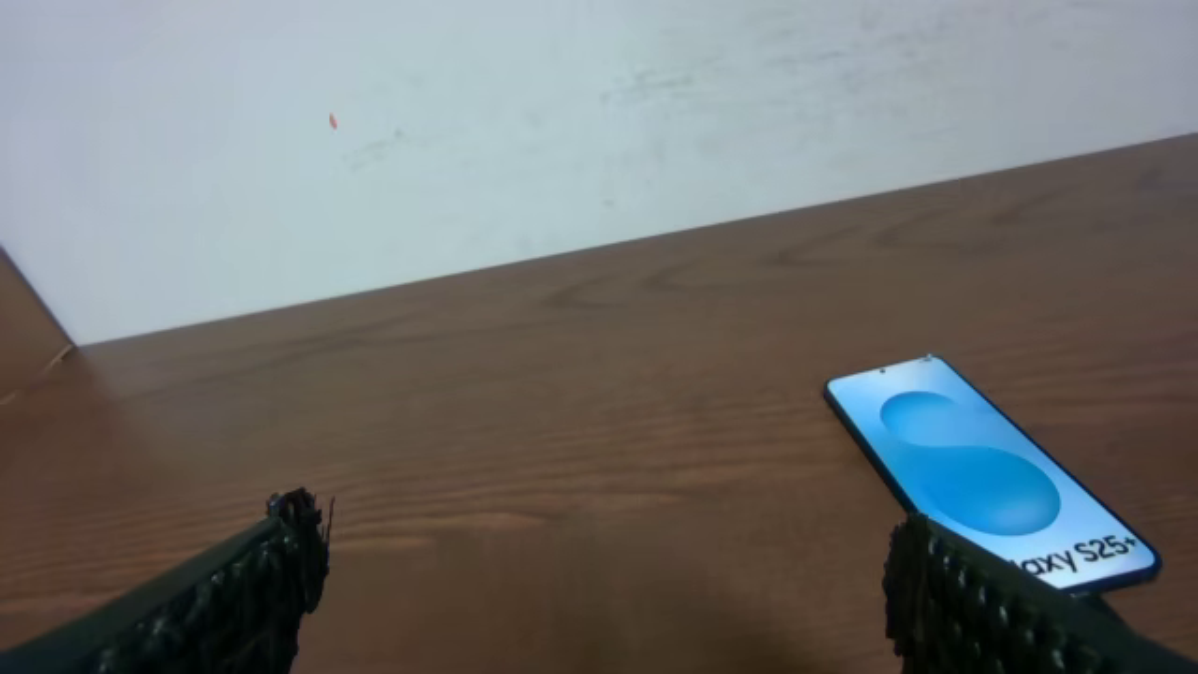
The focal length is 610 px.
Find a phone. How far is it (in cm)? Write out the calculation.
Position in the image: (966, 470)
Edges: (858, 374), (1099, 590)
Span in the image = √((1099 − 858)² + (590 − 374)²) = 324 px
Physical span ≈ 15.2 cm
Depth = focal length × physical span / span in the image = 610 × 15.2 / 324 = 28.6 cm
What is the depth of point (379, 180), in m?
0.574
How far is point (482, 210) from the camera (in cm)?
59.4
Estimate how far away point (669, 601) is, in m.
0.269
